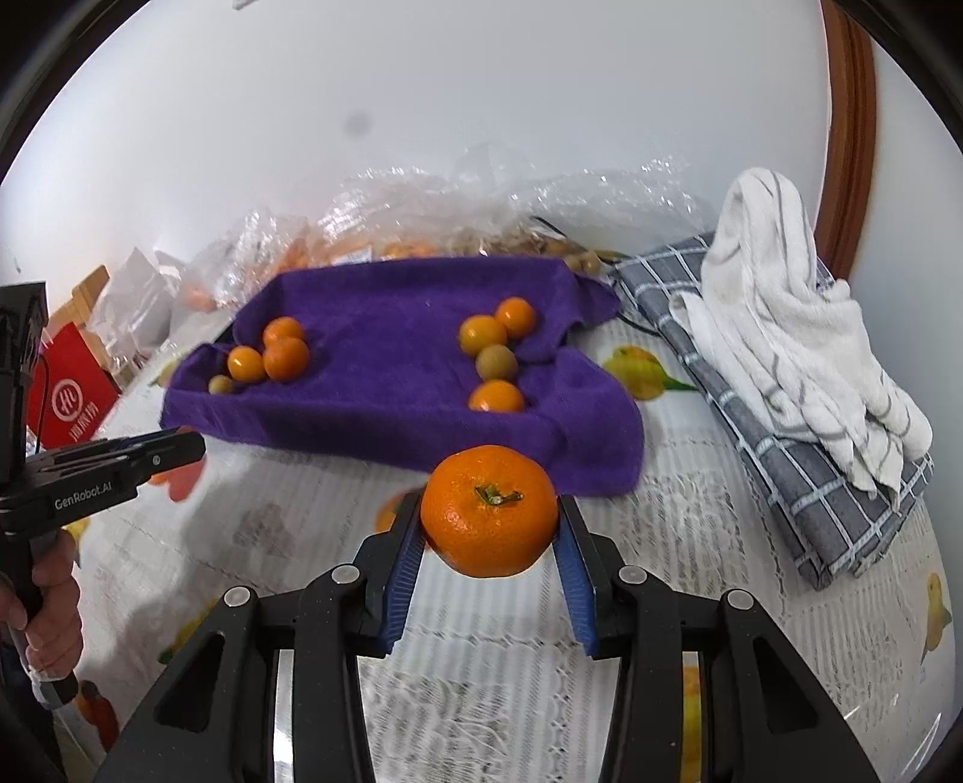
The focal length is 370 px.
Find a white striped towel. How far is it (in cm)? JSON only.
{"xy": [795, 314], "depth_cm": 17.2}
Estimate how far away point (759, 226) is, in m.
0.198
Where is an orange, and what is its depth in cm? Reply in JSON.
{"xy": [489, 511], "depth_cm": 9.7}
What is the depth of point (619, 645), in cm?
6.3
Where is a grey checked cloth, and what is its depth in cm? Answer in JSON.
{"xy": [801, 458], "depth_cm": 16.3}
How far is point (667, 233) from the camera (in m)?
0.328
